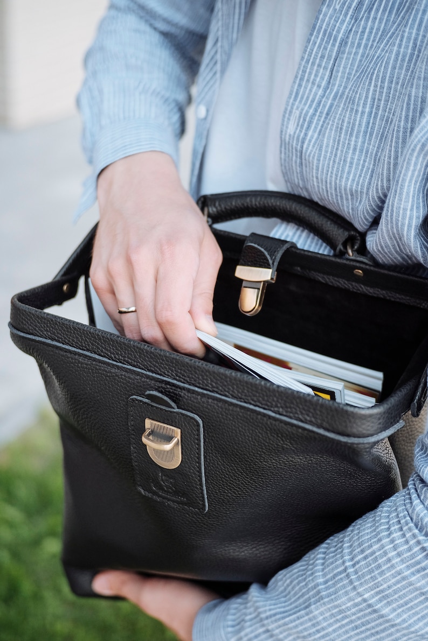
What's the depth to the spot at pixel 304,86? 73.3 cm
Find the depth of the spot at pixel 232,44. 82.7 cm
What's the z-distance of the gold metal clasp at 163,443 from the camera? 68.4 cm
